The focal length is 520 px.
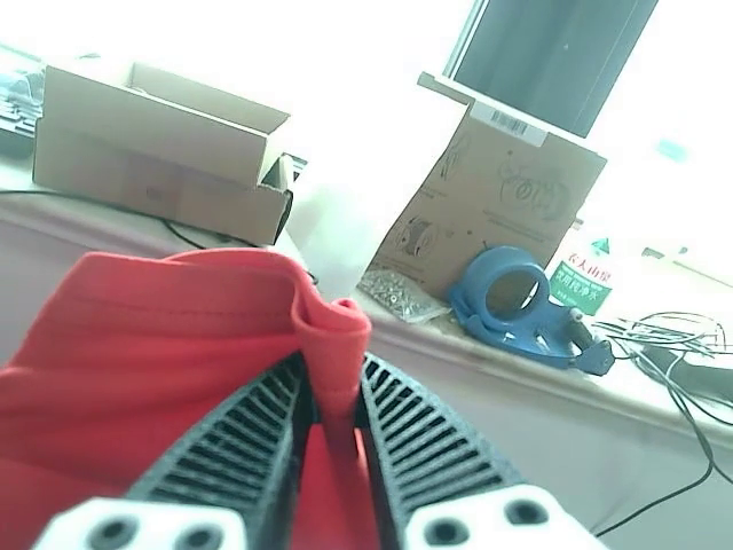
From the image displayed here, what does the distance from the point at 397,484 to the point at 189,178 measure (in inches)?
15.26

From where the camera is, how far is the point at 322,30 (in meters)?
0.84

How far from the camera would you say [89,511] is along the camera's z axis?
7.5cm

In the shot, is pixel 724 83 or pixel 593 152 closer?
pixel 593 152

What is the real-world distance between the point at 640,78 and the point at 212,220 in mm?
749

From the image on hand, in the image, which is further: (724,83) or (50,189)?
(724,83)

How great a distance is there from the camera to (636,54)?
823 millimetres

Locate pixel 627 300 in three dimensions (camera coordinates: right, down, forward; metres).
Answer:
(0.380, 0.047, 0.745)

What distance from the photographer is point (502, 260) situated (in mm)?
507

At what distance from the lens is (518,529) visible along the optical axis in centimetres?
7.3

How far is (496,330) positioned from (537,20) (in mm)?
535

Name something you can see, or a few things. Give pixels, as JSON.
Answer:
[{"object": "red shirt", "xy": [160, 332]}]

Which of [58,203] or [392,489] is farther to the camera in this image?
[58,203]

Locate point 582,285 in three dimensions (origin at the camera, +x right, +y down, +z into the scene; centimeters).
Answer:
(24.4, 2.0, 57.2)

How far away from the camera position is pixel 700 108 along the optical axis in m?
0.88

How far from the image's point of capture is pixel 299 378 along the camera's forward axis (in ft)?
0.39

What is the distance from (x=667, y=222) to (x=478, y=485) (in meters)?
1.02

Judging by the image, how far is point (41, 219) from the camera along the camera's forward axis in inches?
16.00
